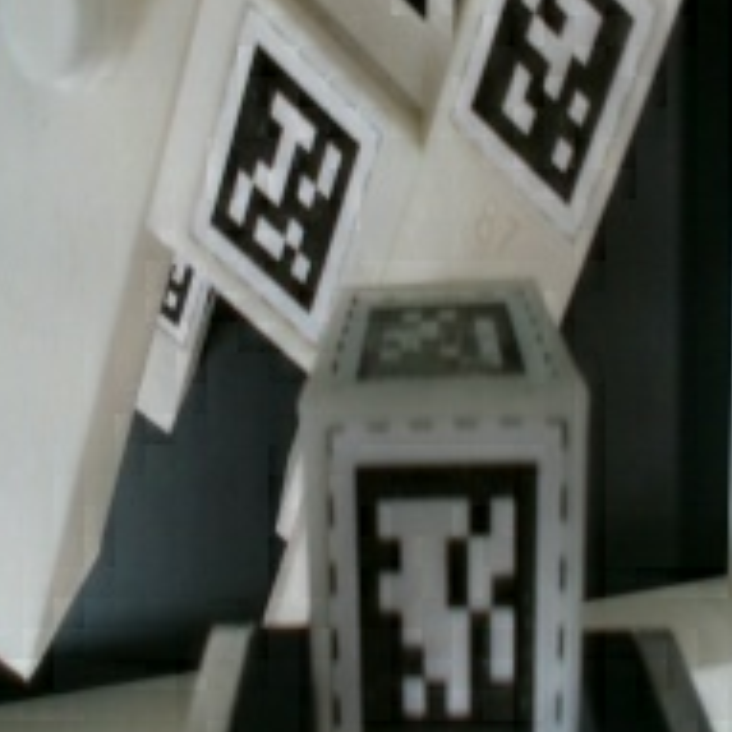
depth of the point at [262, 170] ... 10.9 centimeters.
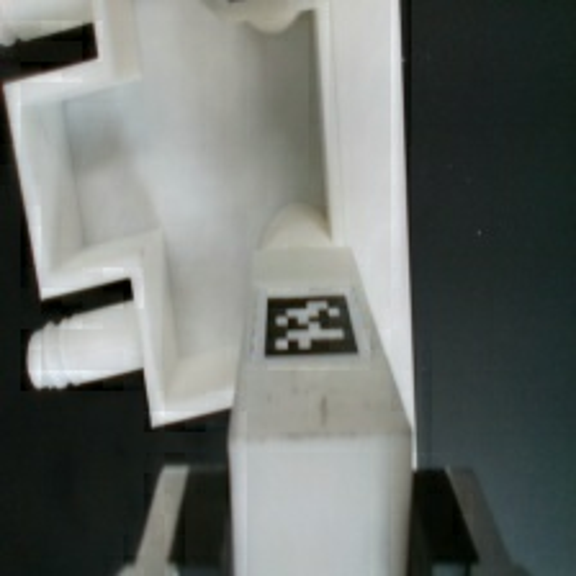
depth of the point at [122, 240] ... 15.4 centimeters.
